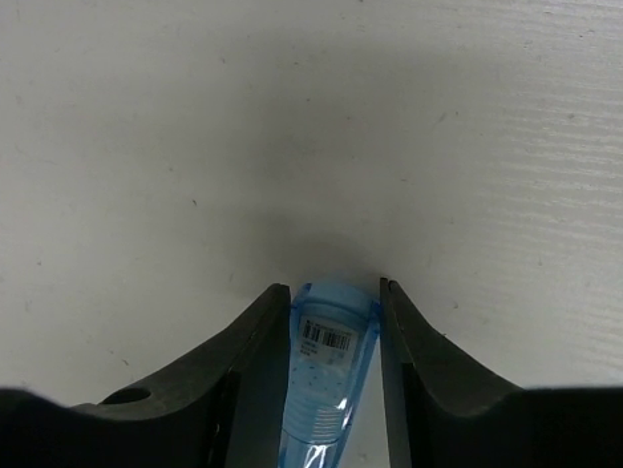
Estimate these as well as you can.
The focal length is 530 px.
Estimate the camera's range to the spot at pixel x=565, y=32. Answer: 11.7 centimeters.
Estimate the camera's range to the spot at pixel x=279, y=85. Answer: 14.0 centimeters.
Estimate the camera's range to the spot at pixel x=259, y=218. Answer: 15.5 centimeters.
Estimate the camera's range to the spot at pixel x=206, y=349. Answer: 9.8 centimeters.
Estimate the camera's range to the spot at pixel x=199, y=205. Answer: 15.9 centimeters.
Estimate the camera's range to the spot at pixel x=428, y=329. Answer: 10.4 centimeters.
